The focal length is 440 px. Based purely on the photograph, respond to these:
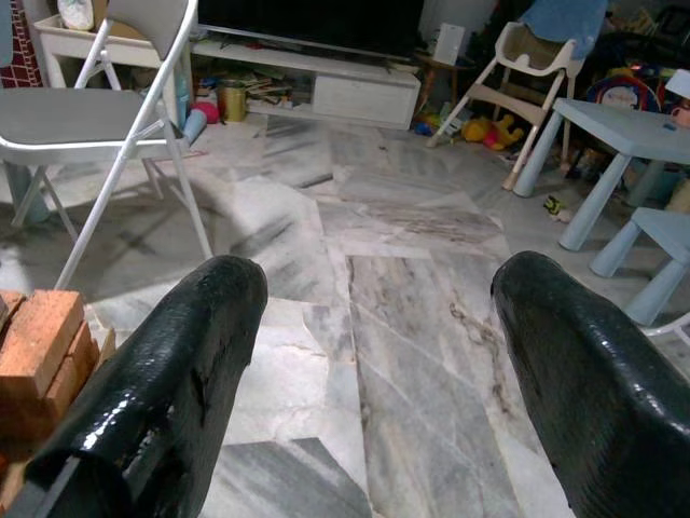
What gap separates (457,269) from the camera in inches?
58.93

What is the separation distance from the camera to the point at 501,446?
984mm

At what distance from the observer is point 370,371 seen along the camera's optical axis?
1.085 m

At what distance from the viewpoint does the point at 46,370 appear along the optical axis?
745 millimetres

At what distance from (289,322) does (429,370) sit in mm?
388

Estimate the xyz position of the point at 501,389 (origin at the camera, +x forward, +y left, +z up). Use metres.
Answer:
(1.114, -0.409, -0.346)

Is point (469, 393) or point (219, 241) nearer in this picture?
point (469, 393)

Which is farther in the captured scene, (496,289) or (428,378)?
(428,378)

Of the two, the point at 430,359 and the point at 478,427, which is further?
the point at 430,359

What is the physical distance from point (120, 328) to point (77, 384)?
0.221m

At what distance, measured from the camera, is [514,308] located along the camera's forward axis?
9.1 cm

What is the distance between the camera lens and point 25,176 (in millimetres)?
1238

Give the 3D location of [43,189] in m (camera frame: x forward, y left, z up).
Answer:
(1.395, 0.961, 0.208)

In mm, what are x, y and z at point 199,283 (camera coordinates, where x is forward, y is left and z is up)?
(76, 25, -5)

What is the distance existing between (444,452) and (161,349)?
101.5 cm

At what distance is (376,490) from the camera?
2.834 feet

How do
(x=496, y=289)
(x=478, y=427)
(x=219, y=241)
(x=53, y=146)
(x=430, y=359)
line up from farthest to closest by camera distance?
(x=219, y=241) → (x=430, y=359) → (x=478, y=427) → (x=53, y=146) → (x=496, y=289)

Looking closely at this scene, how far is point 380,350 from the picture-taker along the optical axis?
1.148 metres

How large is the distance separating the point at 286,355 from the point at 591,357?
3.469 ft

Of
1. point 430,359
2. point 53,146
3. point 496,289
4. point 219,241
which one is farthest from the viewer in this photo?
point 219,241

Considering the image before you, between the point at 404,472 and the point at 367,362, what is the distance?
281mm

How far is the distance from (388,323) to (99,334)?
731mm

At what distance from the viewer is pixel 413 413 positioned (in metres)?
1.012
